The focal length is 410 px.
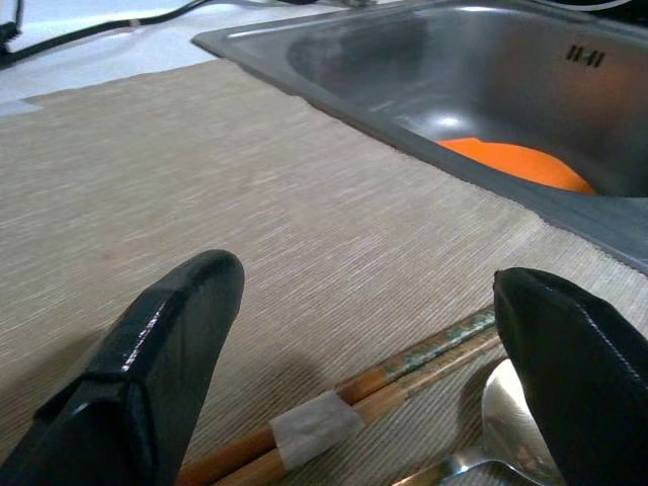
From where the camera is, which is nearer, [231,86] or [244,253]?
[244,253]

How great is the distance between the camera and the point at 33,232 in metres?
0.169

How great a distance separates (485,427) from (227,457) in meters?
0.075

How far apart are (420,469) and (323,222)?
0.111 m

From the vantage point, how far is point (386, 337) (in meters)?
0.145

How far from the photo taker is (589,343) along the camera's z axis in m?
0.069

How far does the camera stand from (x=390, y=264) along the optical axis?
6.81 inches

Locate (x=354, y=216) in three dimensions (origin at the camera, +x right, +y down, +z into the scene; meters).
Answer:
(0.013, -0.016, 0.196)

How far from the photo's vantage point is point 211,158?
223 mm

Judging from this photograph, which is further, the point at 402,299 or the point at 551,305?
the point at 402,299

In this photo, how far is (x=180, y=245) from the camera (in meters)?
0.171

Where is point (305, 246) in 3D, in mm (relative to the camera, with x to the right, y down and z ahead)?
(-10, -1, 177)

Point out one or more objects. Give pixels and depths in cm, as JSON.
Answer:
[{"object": "chopsticks", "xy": [385, 390], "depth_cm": 12.9}]

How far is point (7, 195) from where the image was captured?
7.28 inches

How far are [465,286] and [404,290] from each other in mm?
26

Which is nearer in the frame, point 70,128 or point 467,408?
point 467,408

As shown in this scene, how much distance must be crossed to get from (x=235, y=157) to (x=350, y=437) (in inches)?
6.38

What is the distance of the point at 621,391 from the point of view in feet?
0.205
